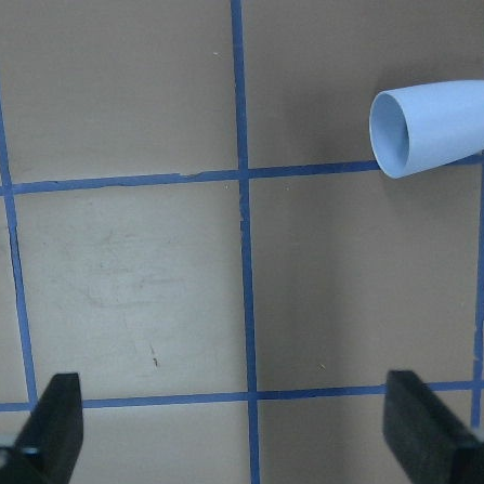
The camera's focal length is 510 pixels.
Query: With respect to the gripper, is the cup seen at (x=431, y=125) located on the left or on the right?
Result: right
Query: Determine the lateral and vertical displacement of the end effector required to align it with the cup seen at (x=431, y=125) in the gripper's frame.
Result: 7.0 inches right / 3.7 inches up
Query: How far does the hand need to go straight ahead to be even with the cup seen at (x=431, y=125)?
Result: 11.4 inches
